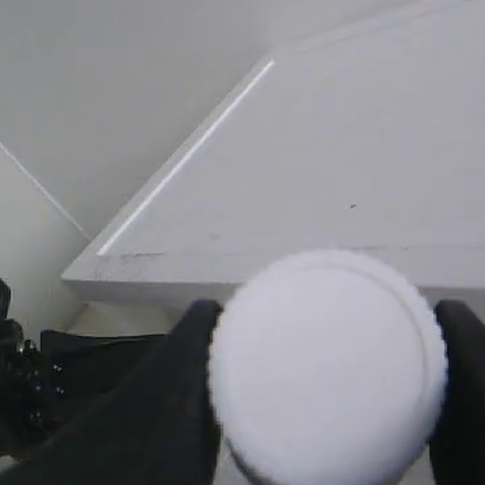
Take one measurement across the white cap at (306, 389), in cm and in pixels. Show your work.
Actual size ≈ 3.4 cm
Opposite edges: (221, 426), (442, 331)
Apparent size = sqrt((442 - 221)^2 + (426 - 331)^2) = 241 px
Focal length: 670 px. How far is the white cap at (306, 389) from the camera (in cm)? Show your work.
Depth = focal length * actual size / apparent size = 670 * 3.4 / 241 = 9.5 cm
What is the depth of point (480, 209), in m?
0.236
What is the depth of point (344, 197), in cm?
29.9
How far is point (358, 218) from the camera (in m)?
0.277
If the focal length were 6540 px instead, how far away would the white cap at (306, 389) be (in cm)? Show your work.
Depth = focal length * actual size / apparent size = 6540 * 3.4 / 241 = 92.3 cm
